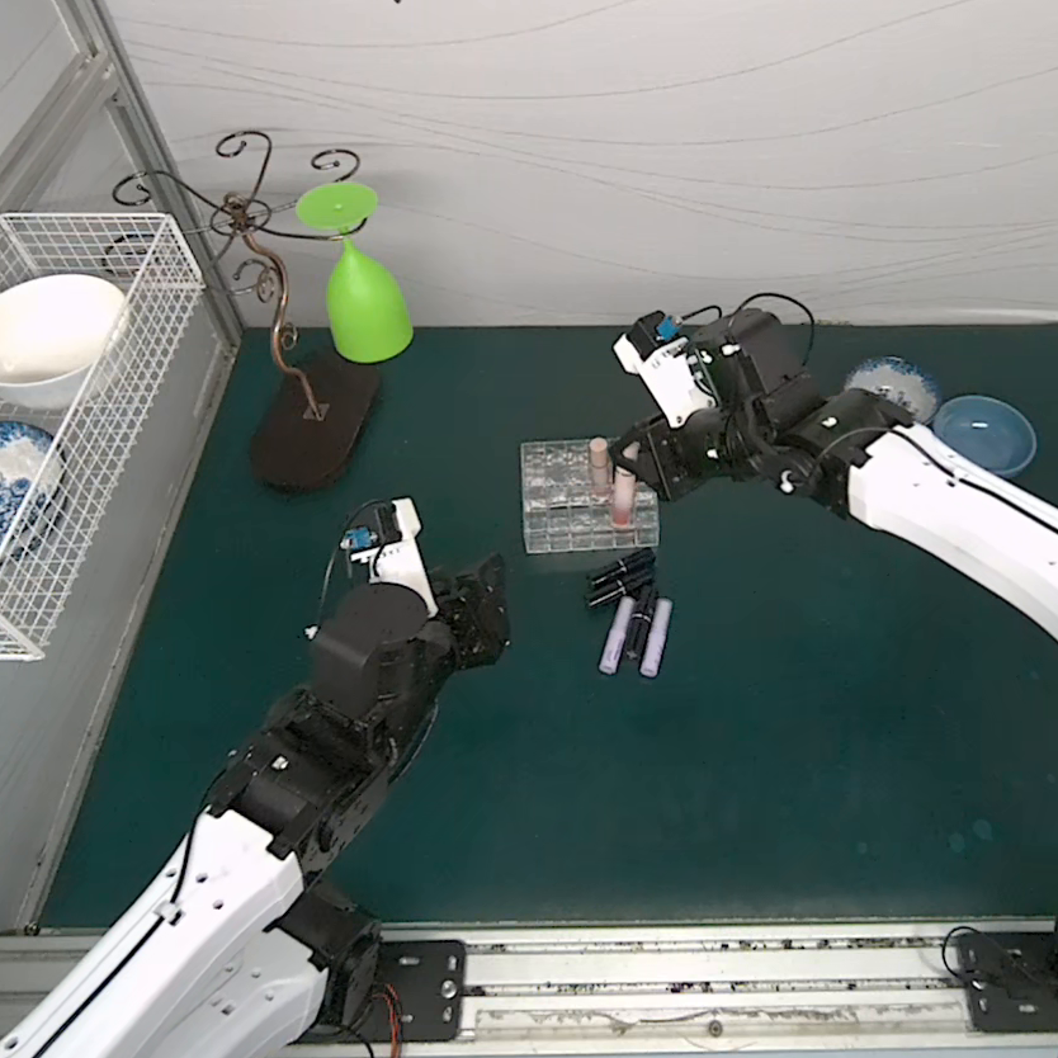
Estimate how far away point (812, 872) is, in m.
0.81
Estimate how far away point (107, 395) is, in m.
0.68
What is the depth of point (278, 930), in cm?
64.3
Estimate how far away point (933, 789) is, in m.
0.85
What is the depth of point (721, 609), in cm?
96.2
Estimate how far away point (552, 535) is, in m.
1.02
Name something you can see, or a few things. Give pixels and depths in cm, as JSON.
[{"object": "copper wire stand black base", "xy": [306, 433], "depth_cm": 111.1}, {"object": "green plastic goblet", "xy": [368, 320], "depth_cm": 93.6}, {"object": "white bowl", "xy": [37, 354], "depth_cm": 74.7}]
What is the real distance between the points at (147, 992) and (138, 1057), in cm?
3.2
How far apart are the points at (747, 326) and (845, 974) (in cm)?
54.2
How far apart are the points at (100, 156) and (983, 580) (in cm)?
96.9
